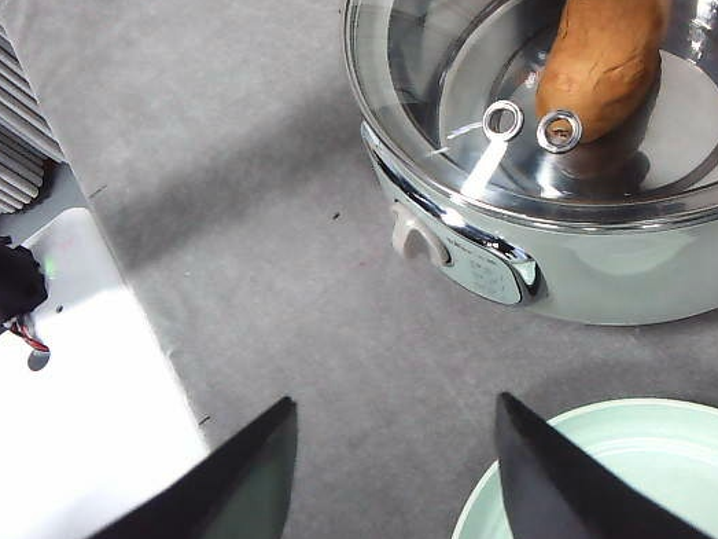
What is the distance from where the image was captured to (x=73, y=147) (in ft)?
1.756

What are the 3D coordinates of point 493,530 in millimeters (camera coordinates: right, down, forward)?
(67, 130, 308)

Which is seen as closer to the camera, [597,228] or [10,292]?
[597,228]

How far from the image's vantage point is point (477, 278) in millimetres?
292

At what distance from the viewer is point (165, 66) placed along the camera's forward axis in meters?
0.534

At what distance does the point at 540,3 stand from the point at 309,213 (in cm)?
19.8

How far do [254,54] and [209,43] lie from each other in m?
0.049

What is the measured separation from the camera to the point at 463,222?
259 mm

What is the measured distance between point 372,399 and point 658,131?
22.3 centimetres

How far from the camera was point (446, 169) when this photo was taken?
0.260 m

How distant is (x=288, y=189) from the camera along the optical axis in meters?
0.446

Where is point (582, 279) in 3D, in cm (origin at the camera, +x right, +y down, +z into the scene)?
(9.5, 0.4, 26.0)

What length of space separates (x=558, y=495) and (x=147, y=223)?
44.0 cm

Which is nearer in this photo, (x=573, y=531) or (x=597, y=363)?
(x=573, y=531)

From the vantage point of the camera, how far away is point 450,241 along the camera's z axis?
0.275 meters

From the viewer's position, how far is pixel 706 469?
29.2 cm

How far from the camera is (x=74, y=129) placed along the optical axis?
21.36 inches

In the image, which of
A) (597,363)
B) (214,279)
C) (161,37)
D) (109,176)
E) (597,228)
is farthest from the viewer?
(161,37)

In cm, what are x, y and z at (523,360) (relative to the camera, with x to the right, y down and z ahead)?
(9.3, 5.2, 34.7)

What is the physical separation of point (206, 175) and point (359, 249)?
0.476 feet

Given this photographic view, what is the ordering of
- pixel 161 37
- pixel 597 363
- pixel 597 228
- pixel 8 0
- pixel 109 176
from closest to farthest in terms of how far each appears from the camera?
pixel 597 228
pixel 597 363
pixel 109 176
pixel 161 37
pixel 8 0

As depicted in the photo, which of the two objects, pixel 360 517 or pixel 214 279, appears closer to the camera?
pixel 360 517

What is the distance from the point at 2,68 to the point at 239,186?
1.121 meters
